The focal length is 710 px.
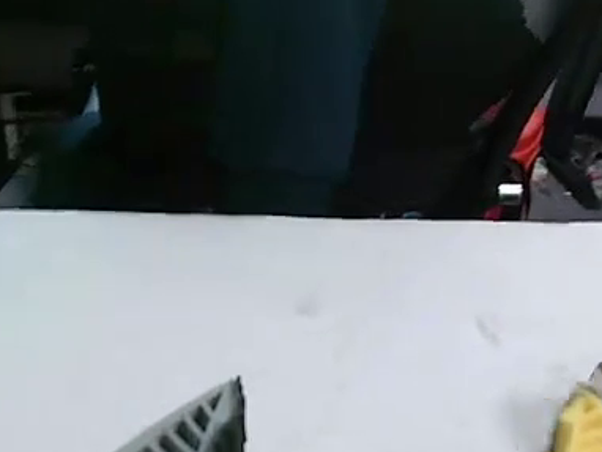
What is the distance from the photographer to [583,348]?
404 mm

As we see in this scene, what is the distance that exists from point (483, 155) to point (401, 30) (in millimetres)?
216

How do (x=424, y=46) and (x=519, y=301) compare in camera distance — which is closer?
(x=519, y=301)

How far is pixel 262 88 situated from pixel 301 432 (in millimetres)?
391

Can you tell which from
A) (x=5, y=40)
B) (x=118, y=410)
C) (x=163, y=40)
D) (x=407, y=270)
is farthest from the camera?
(x=5, y=40)

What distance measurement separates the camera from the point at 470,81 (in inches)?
30.07

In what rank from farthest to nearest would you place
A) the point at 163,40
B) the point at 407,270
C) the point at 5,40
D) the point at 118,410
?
the point at 5,40 > the point at 163,40 > the point at 407,270 > the point at 118,410

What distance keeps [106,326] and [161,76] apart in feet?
1.24

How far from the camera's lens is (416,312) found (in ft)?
1.39

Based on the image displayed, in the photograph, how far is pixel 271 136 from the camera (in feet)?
2.24

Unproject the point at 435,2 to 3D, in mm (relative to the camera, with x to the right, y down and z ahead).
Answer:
(128, -212, 687)

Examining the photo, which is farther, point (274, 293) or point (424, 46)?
point (424, 46)

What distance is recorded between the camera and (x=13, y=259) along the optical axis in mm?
459

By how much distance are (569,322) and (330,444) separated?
0.18 metres

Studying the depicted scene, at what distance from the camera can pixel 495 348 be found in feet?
1.31

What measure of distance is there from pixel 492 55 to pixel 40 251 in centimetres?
50.5

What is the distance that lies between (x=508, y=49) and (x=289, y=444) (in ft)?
1.81

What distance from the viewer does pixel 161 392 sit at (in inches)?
14.27

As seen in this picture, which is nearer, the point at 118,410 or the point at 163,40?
the point at 118,410

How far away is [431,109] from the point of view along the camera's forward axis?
0.78m

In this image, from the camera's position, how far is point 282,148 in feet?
2.25

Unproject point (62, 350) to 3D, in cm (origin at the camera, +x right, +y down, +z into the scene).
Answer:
(-13.2, 6.9, 38.9)

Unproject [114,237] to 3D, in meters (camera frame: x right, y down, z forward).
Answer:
(-0.128, 0.008, 0.485)
